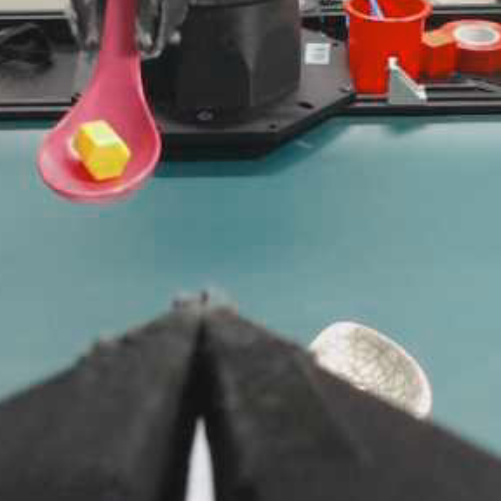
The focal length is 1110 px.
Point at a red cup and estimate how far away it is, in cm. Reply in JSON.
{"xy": [385, 37], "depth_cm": 82.3}
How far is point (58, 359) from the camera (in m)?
0.591
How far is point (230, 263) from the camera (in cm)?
65.7
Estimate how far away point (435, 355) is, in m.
0.586
